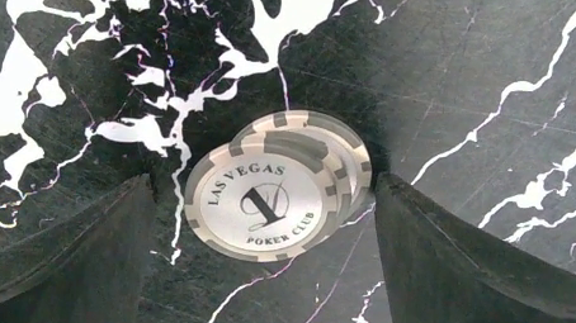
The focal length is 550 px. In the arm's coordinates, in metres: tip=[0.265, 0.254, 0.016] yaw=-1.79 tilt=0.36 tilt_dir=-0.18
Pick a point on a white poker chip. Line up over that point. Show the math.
White poker chip: at (267, 194)
Where the gripper would land: (263, 184)
Offset right in the picture ≈ 0.001 m
Offset up in the picture ≈ 0.004 m
Picture right, in the arm's axes = (cos(yaw), sin(yaw)) = (cos(-1.79), sin(-1.79)) = (-0.217, -0.976)
Picture up, in the arm's axes = (-sin(yaw), cos(yaw)) = (0.976, -0.217)
Move = offset right × picture right + offset up × picture up = 0.001 × (-0.217, -0.976) + 0.004 × (0.976, -0.217) = (0.004, -0.002) m
Goal = tip + move = (0.265, 0.254) + (0.004, -0.002) = (0.269, 0.252) m
Length of the move = √(0.004² + (-0.002)²) = 0.004 m
Lined up already (within 0.02 m)? 0.004 < 0.02, so yes
